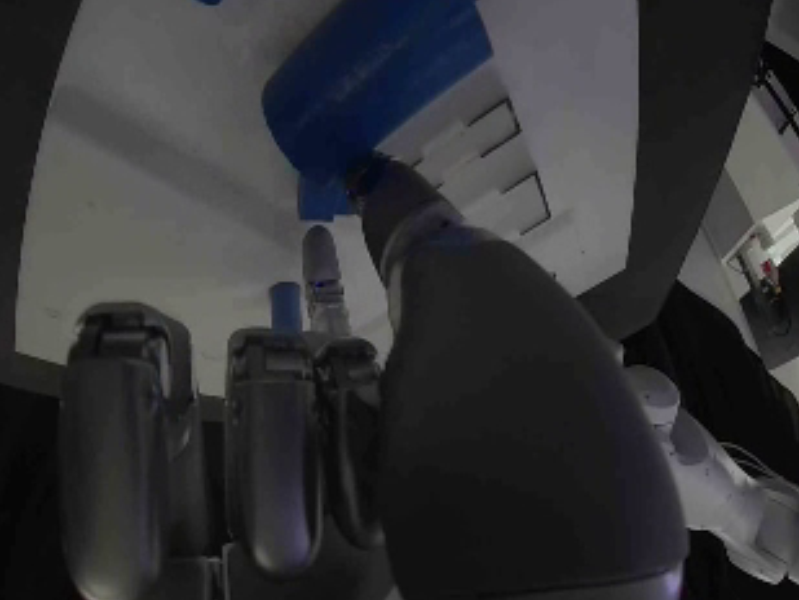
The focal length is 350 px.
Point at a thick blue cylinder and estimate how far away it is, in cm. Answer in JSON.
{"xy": [376, 65], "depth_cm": 8.0}
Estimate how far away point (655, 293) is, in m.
0.438
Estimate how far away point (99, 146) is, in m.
0.084
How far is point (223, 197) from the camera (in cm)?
12.4
